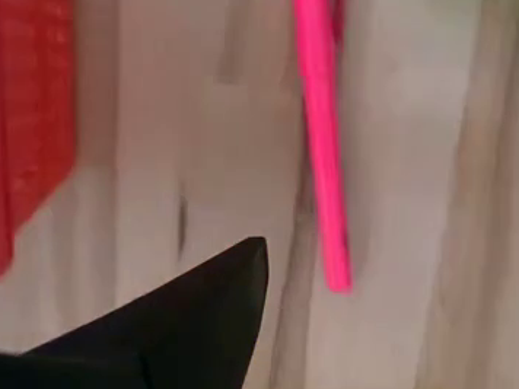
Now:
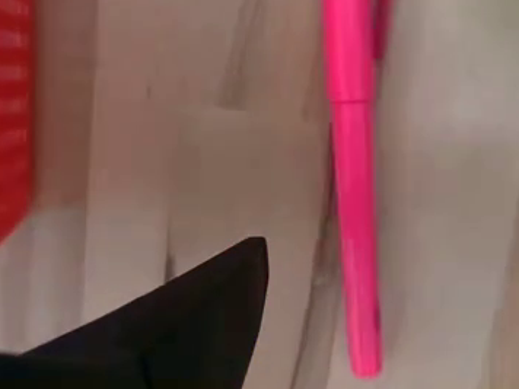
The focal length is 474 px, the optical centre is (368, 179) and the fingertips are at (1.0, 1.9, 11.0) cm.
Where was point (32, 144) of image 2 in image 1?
[74, 119]
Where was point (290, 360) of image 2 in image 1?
[280, 282]
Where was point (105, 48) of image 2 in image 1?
[127, 37]
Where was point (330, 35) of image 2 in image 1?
[300, 28]
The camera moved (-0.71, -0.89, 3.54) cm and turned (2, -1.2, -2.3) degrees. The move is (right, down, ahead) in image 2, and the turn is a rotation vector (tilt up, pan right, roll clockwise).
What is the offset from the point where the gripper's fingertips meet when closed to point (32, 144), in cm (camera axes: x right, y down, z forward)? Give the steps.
Same point in image 1: (74, 119)
Lens distortion: small
Corrected for the turn = (74, 119) rotated by (-2, 1.2, 2.3) degrees = (91, 125)
Shift in x = 91 - 32 = 59 px
Pixels from centre = 91 - 368 = -277 px
Depth = (focal length · move right - pixels from centre · move ahead) / shift = (474 · (-0.71) - (-277) · 3.54) / 59 = (-336.54 - (-980.58)) / 59 = 644.04 / 59 = 10.9 cm
Right of the camera = (x - centre x) · depth / focal length = (32 - 368) · 10.9 / 474 = -7.7 cm
Down from the camera = (y - centre y) · depth / focal length = (144 - 179) · 10.9 / 474 = -0.8 cm
From the fingertips = (right, down, depth) - fingertips = (-7.7, -0.8, 10.9) - (1.0, 1.9, 11.0) = (-8.7, -2.7, -0.1) cm
Would closing now pinch that exact spot? no
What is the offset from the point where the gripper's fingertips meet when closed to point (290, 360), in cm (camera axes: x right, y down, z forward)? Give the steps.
Same point in image 1: (280, 282)
Lens distortion: small
Corrected for the turn = (280, 282) rotated by (-2, 1.2, 2.3) degrees = (285, 296)
Shift in y = 296 - 360 = -64 px
Pixels from centre = 296 - 179 = 117 px
Depth = (focal length · move down - pixels from centre · move ahead) / shift = (474 · (-0.89) - 117 · 3.54) / (-64) = (-421.86 - 414.18) / (-64) = -836.04 / (-64) = 13.1 cm
Right of the camera = (x - centre x) · depth / focal length = (290 - 368) · 13.1 / 474 = -2.2 cm
Down from the camera = (y - centre y) · depth / focal length = (360 - 179) · 13.1 / 474 = 5.0 cm
From the fingertips = (right, down, depth) - fingertips = (-2.2, 5.0, 13.1) - (1.0, 1.9, 11.0) = (-3.2, 3.1, 2.1) cm
Would closing now pinch that exact spot? no
